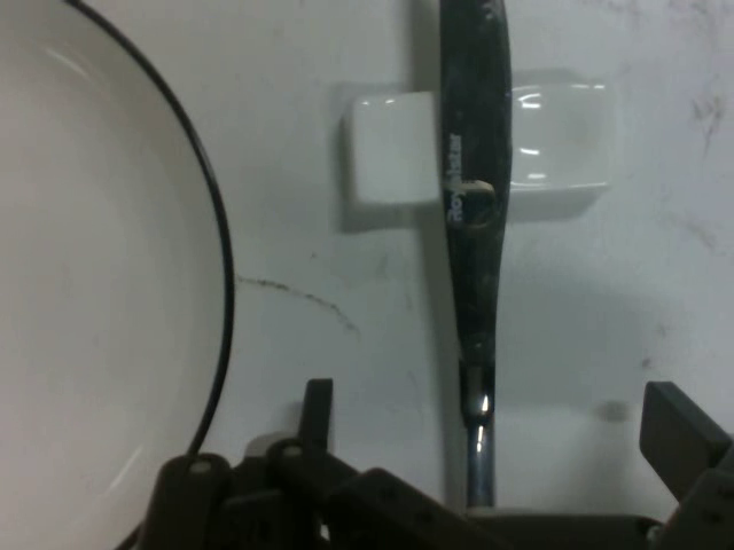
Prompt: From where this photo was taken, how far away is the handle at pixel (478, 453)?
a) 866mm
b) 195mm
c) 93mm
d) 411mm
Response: b) 195mm

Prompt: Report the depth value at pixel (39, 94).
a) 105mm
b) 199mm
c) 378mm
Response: b) 199mm

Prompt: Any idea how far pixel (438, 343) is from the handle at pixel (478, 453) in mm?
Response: 33mm

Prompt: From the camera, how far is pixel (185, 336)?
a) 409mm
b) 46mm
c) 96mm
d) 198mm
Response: d) 198mm

